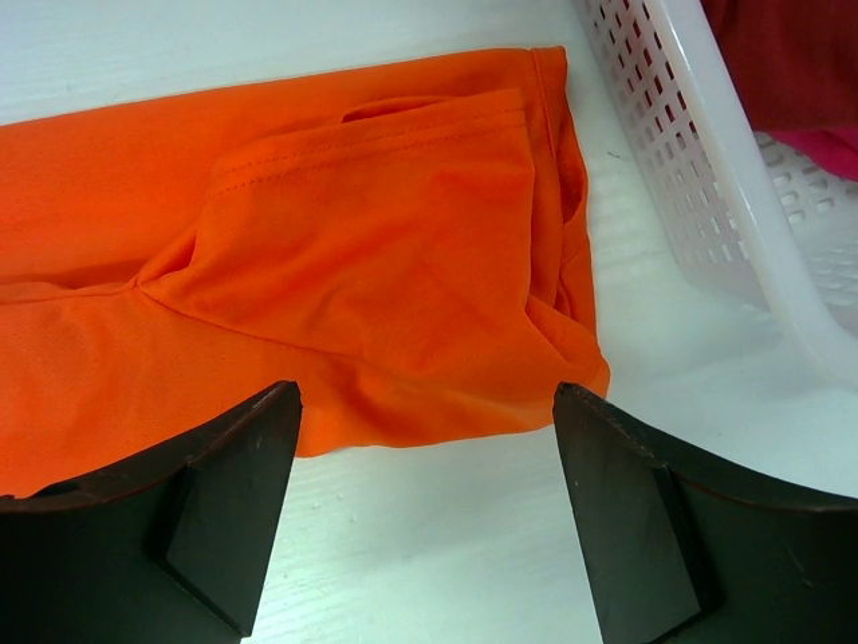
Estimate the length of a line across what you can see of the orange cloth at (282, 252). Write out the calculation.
Actual span ≈ 15.8 cm
Opposite edges: (261, 84), (308, 455)
Span in the image = √((308 − 261)² + (455 − 84)²) = 374 px
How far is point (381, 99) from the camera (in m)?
0.209
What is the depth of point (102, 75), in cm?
22.6
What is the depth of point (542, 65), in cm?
22.2
